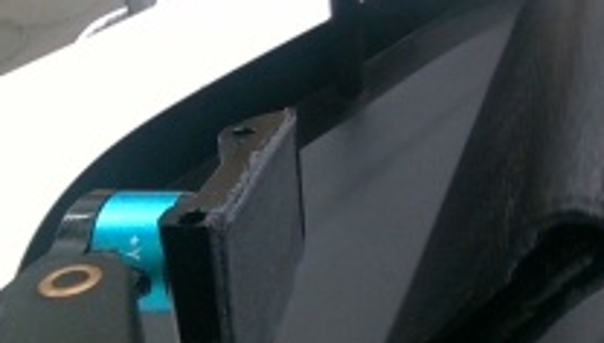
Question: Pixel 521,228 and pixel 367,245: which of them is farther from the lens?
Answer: pixel 367,245

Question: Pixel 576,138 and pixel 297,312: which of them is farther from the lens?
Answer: pixel 297,312

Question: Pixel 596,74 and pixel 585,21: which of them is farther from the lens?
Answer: pixel 585,21

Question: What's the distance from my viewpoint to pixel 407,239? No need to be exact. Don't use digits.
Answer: two hundred five millimetres

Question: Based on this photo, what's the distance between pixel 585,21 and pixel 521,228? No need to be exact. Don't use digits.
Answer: seventy-three millimetres

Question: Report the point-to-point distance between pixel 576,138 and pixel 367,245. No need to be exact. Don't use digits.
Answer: one hundred six millimetres

